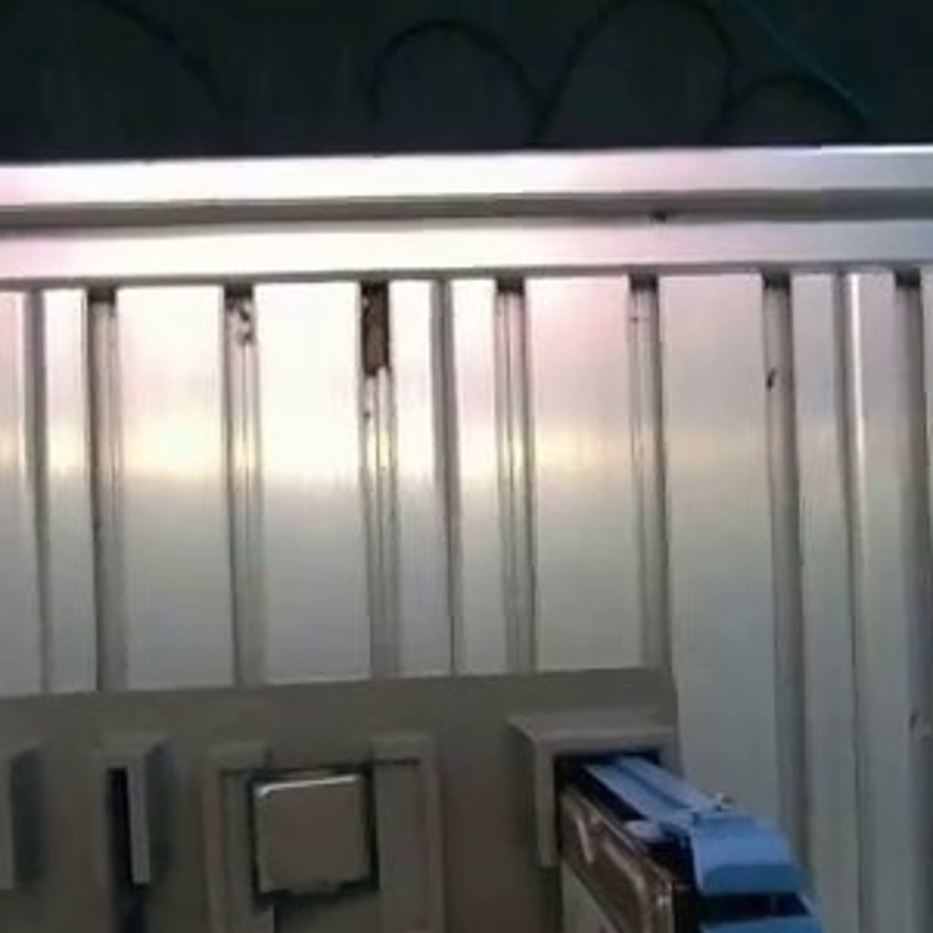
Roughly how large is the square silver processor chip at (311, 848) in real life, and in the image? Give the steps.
True size ≈ 3.4 cm
Opposite edges: (308, 773), (314, 894)
Apparent size = √((314 - 308)² + (894 - 773)²) = 121 px
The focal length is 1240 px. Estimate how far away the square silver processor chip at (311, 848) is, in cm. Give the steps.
Distance from the camera = focal length · true size / apparent size = 1240 · 3.4 / 121 = 34.8 cm
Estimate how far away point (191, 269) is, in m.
0.361
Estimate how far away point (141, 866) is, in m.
0.328
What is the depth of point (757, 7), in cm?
123.0
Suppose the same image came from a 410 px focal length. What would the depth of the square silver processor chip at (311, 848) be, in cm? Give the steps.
Distance from the camera = focal length · true size / apparent size = 410 · 3.4 / 121 = 11.5 cm
